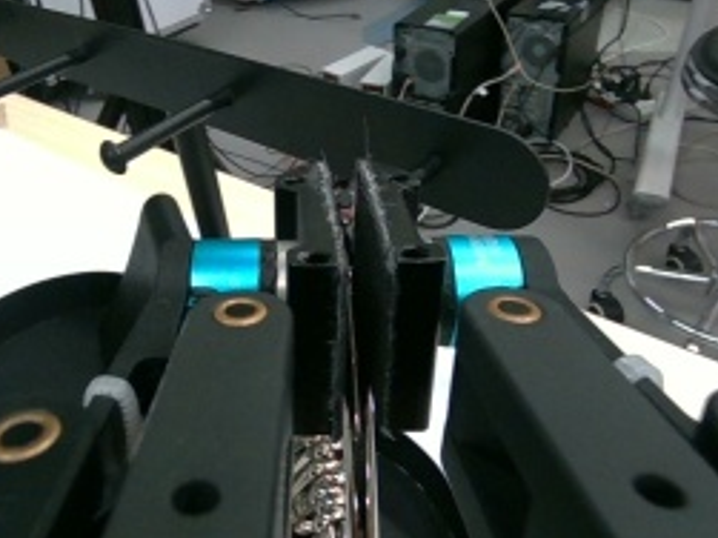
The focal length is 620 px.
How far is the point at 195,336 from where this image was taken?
0.07m

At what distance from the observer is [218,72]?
16.7cm

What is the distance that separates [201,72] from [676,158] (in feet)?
5.21

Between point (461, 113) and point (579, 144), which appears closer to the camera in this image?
point (461, 113)

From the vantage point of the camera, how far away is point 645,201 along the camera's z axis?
1.46 metres

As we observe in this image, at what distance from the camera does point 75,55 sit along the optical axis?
0.643 feet

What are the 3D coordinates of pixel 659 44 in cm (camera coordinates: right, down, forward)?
(98.1, -74.2, 213.5)

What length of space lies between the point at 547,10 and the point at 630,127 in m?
0.44

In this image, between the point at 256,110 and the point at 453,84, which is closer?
the point at 256,110

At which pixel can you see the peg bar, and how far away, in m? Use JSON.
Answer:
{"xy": [258, 104], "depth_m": 0.164}

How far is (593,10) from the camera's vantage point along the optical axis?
1.61 metres

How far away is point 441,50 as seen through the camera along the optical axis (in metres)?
1.48

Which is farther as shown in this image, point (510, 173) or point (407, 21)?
point (407, 21)

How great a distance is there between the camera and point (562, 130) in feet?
5.74

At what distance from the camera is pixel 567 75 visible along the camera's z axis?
1.61 metres

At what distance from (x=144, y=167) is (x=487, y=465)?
1.616 ft

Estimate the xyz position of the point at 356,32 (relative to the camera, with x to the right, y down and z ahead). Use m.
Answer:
(-0.016, -0.935, 2.444)

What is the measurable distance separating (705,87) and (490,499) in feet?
2.98
